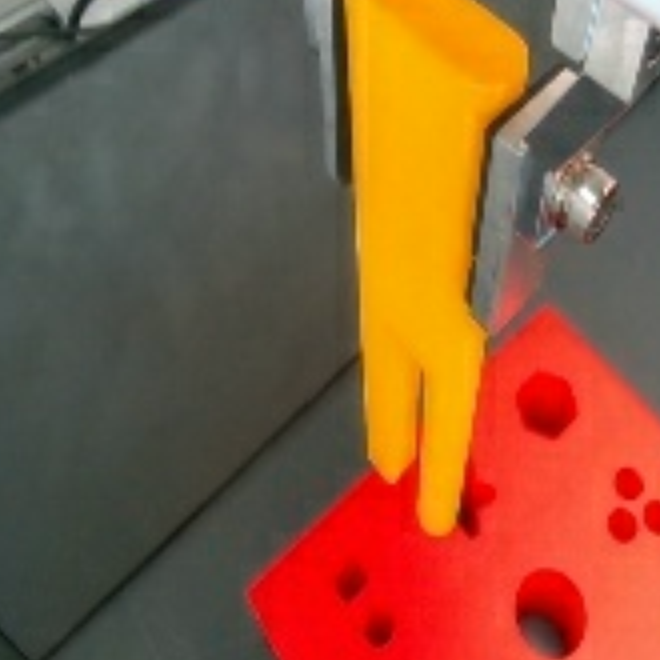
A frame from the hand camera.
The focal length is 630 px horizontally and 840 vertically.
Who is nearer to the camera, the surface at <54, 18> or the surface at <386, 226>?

surface at <386, 226>

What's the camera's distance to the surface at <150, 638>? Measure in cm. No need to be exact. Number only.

38

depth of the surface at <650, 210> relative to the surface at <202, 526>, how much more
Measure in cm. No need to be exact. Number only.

8

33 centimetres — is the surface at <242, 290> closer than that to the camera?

nope

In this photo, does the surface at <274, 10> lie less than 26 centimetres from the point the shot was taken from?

nope

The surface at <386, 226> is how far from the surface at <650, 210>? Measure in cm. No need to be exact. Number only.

43

